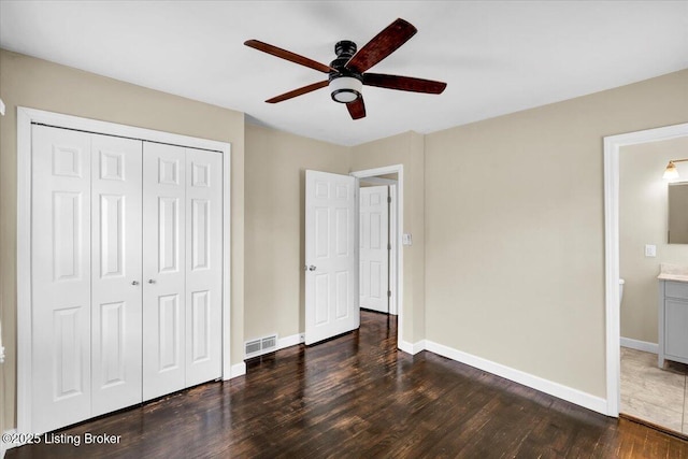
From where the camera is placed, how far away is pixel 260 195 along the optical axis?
3.62m

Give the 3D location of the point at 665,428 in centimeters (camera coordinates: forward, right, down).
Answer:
(231, 226, 140)

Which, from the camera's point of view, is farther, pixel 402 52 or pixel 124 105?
pixel 124 105

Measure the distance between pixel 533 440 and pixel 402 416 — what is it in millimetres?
880

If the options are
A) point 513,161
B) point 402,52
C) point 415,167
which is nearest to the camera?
point 402,52

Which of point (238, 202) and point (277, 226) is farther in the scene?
point (277, 226)

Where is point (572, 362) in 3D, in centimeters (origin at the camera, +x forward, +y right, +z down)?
(272, 189, 110)

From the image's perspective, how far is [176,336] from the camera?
2.77 m

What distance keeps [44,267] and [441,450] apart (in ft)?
9.44

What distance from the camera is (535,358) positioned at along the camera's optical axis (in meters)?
2.94

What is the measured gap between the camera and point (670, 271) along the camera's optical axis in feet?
11.3

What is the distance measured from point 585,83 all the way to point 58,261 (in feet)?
13.1

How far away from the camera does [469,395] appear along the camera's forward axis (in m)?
2.81

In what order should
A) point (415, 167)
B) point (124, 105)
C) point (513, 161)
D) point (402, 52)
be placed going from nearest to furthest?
1. point (402, 52)
2. point (124, 105)
3. point (513, 161)
4. point (415, 167)

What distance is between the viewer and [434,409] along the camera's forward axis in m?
2.58

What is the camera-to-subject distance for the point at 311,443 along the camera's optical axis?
217 cm

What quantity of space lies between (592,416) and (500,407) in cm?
66

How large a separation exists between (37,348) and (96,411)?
24.3 inches

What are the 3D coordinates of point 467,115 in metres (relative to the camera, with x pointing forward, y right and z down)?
(3.20, 1.20, -1.11)

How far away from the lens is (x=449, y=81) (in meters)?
2.48

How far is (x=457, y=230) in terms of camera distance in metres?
3.53

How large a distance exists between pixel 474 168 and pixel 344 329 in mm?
2511
